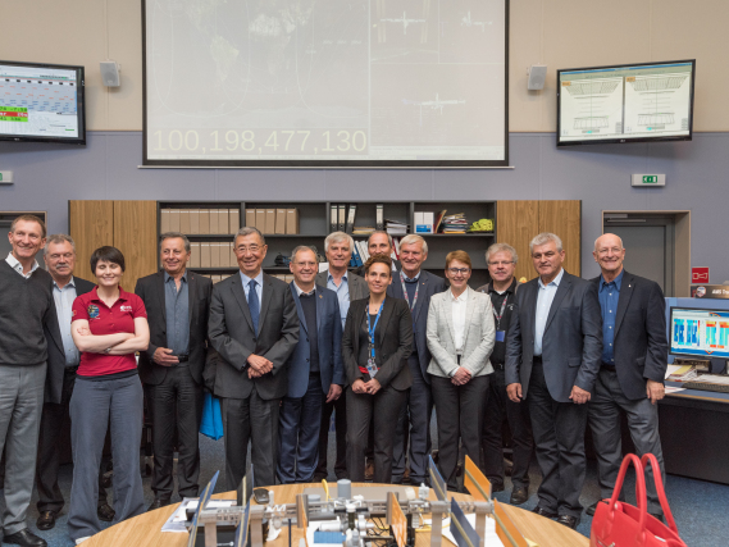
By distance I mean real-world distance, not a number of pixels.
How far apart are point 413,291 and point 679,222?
14.5ft

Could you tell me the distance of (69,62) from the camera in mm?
5573

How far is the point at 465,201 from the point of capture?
5.78 meters

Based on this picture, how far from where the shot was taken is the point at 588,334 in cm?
295

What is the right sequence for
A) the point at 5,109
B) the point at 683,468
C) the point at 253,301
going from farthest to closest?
the point at 5,109
the point at 683,468
the point at 253,301

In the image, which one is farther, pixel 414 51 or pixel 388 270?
pixel 414 51

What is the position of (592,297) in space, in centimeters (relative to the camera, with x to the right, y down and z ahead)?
(135, 14, 300)

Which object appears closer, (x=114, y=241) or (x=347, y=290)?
(x=347, y=290)

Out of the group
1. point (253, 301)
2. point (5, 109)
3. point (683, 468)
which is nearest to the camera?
point (253, 301)

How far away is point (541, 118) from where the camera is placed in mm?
5888

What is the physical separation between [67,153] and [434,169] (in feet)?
13.8

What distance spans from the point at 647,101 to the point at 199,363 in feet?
17.4

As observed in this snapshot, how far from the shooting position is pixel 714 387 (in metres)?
3.53

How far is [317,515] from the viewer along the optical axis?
149 cm

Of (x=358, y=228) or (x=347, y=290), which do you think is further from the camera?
(x=358, y=228)

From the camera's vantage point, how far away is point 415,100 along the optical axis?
5.73 meters

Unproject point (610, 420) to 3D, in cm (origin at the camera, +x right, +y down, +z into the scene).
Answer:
(147, 88, 304)

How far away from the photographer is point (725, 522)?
3154 mm

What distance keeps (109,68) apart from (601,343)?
5.46 metres

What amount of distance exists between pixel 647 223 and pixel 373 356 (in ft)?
15.7

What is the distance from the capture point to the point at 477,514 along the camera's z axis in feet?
4.54

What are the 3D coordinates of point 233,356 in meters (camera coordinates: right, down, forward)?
(-0.76, 0.48, 2.87)

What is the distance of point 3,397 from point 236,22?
4607 mm
